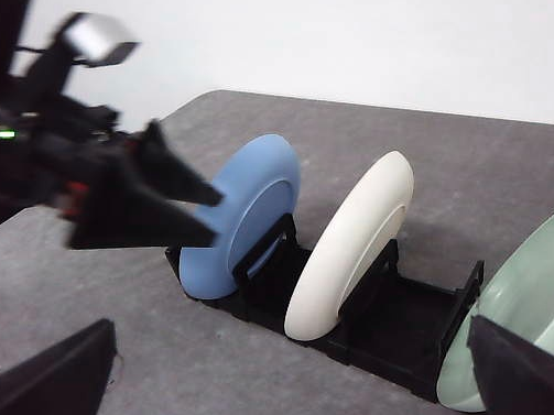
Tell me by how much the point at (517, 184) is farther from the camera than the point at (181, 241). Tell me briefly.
Estimated 29.0 cm.
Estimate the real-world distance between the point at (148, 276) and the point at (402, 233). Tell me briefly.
34.1 cm
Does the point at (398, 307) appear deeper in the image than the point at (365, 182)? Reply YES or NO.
YES.
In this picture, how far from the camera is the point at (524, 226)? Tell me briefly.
It's 57.0 cm away.
